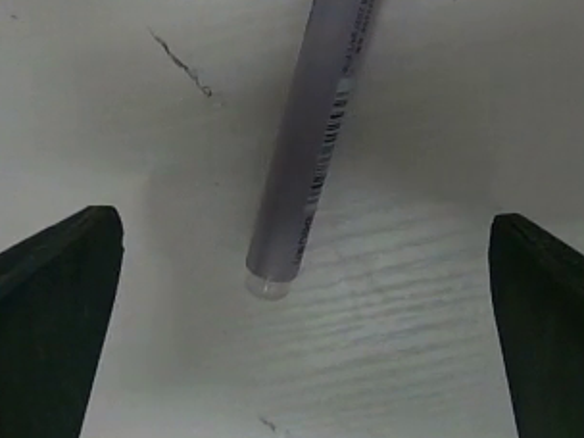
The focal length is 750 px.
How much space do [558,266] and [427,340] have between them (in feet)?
0.20

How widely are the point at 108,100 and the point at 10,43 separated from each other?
0.076 feet

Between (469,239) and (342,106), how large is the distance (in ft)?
0.13

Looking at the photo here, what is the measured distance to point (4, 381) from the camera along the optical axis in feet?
0.33

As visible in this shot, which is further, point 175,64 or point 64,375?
point 175,64

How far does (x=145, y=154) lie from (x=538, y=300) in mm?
86

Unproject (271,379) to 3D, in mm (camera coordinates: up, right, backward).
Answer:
(-37, -4, -180)

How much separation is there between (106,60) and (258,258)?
0.05 metres

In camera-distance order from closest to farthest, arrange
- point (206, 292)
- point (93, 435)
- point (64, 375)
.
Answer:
1. point (64, 375)
2. point (206, 292)
3. point (93, 435)

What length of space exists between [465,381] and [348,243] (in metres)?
0.04

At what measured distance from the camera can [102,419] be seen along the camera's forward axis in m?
0.20

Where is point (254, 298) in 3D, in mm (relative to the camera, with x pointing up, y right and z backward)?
(-17, -8, -171)

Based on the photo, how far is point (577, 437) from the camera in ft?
0.32

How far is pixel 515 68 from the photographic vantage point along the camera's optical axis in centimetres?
13.8

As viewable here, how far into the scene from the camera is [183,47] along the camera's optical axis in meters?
0.15

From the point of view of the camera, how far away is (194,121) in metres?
0.15

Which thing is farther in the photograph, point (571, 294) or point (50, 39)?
point (50, 39)

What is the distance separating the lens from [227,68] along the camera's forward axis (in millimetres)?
148

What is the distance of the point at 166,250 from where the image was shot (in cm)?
16.9

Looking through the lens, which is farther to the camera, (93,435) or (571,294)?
(93,435)

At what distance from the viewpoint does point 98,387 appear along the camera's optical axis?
190mm

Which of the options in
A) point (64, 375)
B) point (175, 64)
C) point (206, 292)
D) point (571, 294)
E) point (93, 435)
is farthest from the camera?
point (93, 435)

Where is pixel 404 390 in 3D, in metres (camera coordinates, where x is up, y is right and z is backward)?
(-0.039, 0.026, -0.175)
